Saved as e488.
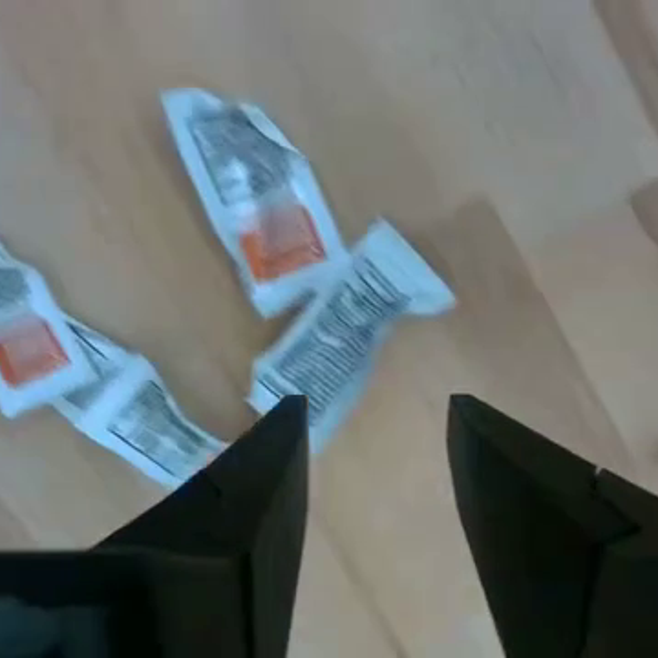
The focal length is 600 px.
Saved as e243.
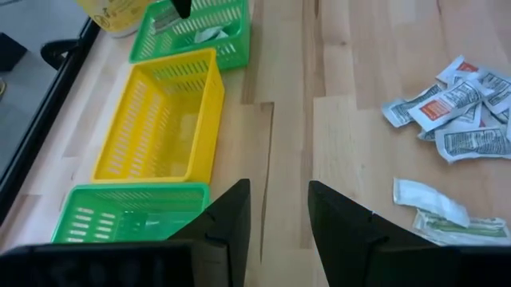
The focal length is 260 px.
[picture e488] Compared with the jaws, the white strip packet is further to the left in the image.
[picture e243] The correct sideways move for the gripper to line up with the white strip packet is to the right.
